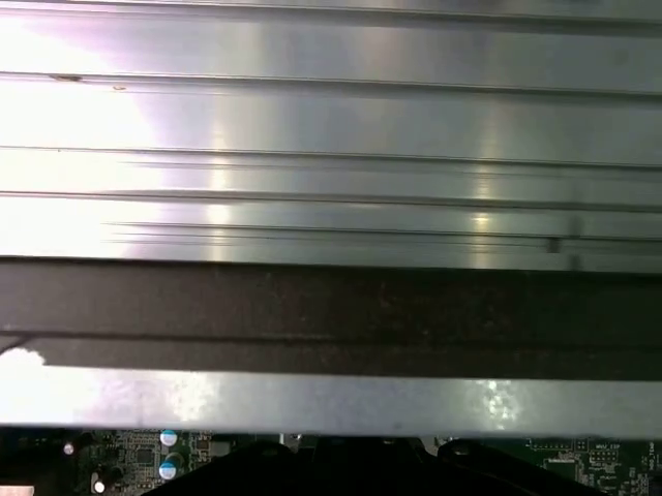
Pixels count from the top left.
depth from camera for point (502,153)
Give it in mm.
213 mm.
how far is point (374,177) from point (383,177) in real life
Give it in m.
0.004 m.
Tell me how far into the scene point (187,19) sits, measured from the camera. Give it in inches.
8.3 in.
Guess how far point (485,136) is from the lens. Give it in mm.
213 mm.
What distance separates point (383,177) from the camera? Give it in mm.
215 mm.
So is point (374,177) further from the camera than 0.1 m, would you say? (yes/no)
Yes.
